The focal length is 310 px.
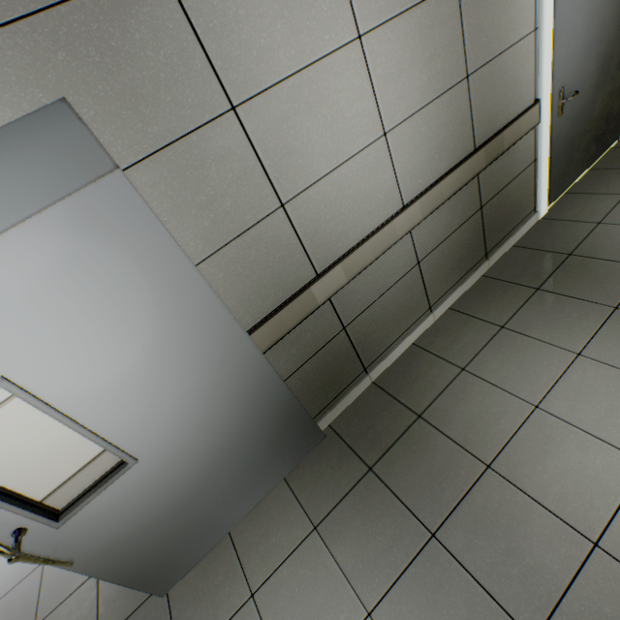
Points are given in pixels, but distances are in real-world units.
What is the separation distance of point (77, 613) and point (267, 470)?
169 cm

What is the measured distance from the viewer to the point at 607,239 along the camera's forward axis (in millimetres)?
2656

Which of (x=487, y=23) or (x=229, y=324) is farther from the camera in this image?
(x=487, y=23)

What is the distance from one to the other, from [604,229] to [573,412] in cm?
193

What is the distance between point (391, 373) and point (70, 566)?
2249 mm

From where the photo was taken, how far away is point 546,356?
2.14 meters

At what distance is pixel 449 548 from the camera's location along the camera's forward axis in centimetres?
162

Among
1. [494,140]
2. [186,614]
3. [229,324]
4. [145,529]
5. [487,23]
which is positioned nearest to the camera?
[229,324]

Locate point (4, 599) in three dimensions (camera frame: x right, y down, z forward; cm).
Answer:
(-248, 235, 252)

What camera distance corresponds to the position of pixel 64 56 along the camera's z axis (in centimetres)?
108

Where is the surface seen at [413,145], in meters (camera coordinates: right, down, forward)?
(0.68, -1.08, 2.04)

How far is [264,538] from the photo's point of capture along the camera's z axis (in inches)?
80.1

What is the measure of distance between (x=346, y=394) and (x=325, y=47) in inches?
86.6

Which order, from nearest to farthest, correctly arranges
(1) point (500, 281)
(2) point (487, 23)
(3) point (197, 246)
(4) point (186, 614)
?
(3) point (197, 246)
(4) point (186, 614)
(2) point (487, 23)
(1) point (500, 281)

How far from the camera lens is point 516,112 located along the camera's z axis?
2.50 m

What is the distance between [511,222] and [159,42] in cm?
309

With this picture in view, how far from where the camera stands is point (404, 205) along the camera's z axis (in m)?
2.17

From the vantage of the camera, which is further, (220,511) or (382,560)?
(220,511)

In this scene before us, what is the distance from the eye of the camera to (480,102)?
88.0 inches

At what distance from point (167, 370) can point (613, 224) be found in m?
3.77

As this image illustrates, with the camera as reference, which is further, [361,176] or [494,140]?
[494,140]

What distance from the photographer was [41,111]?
3.38 ft

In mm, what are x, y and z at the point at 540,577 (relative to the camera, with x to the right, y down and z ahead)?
(1052, 1224, 1417)
